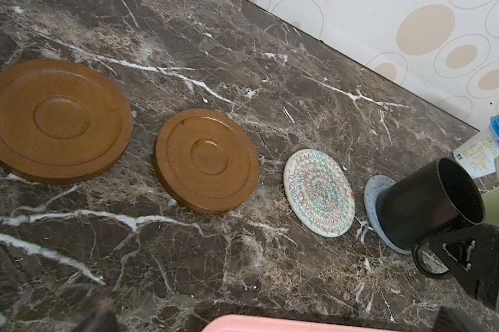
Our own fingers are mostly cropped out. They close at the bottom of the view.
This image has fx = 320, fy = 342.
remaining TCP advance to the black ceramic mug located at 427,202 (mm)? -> 235 millimeters
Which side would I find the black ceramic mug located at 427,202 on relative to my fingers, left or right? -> right
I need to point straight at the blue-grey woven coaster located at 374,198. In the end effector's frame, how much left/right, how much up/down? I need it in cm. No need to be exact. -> right by 13 centimeters, down by 17 centimeters
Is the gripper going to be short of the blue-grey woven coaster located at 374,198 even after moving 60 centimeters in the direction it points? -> no
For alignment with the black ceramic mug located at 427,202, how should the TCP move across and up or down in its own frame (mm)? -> right by 172 millimeters, down by 128 millimeters
